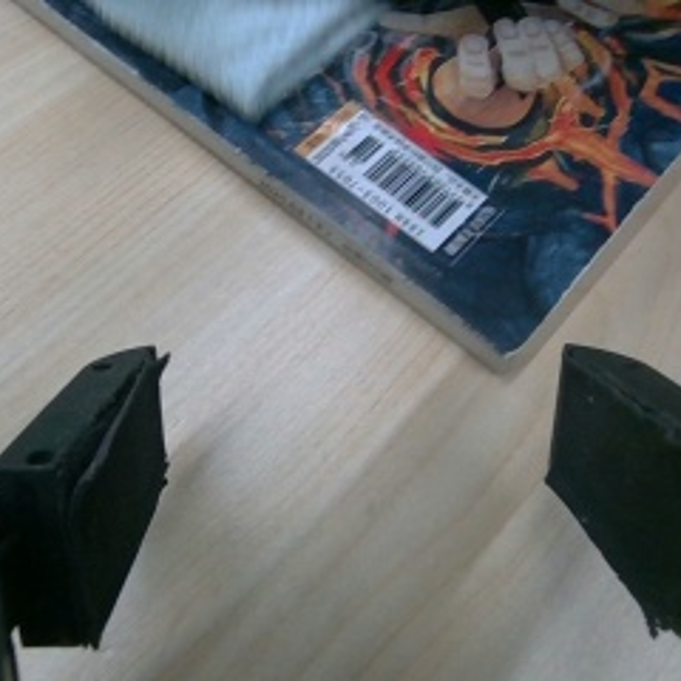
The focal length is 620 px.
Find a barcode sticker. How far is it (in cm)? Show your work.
Position in the image: (358, 151)
Edge pixels: (324, 125), (461, 225)
Apparent size = √((461 - 324)² + (225 - 125)²) = 170 px
True size ≈ 3.9 cm
Depth = focal length · true size / apparent size = 620 · 3.9 / 170 = 14.2 cm
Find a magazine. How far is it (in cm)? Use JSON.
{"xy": [469, 185], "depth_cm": 13.4}
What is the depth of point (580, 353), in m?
0.09
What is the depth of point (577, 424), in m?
0.09
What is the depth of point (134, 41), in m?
0.15
